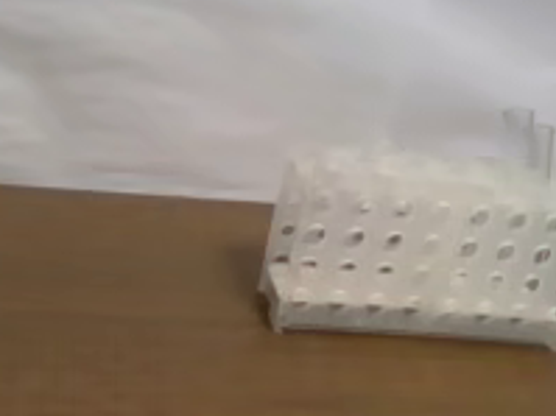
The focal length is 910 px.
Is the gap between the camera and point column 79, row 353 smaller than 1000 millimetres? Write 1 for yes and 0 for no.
1
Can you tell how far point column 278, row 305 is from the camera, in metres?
About 0.502 metres from the camera.
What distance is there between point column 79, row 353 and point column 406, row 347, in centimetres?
Around 18.7 centimetres, point to point.
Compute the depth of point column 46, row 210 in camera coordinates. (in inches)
I'd estimate 23.5 inches.
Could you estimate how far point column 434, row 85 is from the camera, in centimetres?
Roughly 67.1 centimetres.
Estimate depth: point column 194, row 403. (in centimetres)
Roughly 43.1 centimetres.
